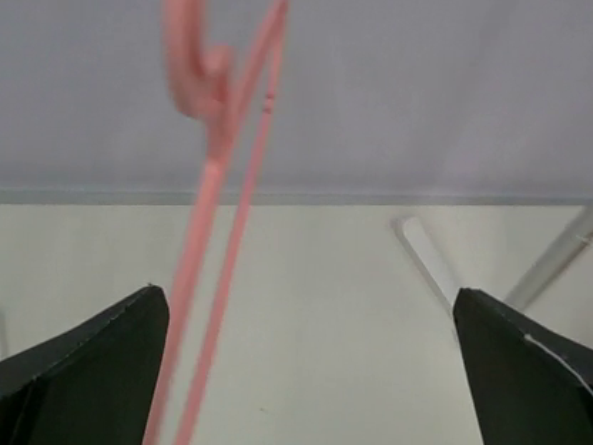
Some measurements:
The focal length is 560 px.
Based on this photo, what's the distance between the point at (311, 136) and the point at (284, 270)? Use centimetres. Round it.

17 cm

Based on this photo, what's the distance between the point at (280, 313) and the point at (56, 2)? Use centimetres. Round it.

39 cm

Based on this photo, what's the distance between the point at (305, 157) and the point at (555, 186)? Use centimetres. Round it.

39 cm

Which is farther out, the point at (56, 2) or the point at (305, 157)?

the point at (305, 157)

Which is the far one, the point at (555, 186) or the point at (311, 136)?

the point at (555, 186)

Tell me the distance from the viewpoint to the point at (280, 313). Use centimetres. Round it.

66 cm

Estimate the distance from the camera to the point at (284, 270). Use centimetres. Round it.

70 cm

Tell me how far into the scene the point at (388, 311) sits, measured from the camera. Use centimetres. Round it.

68 cm

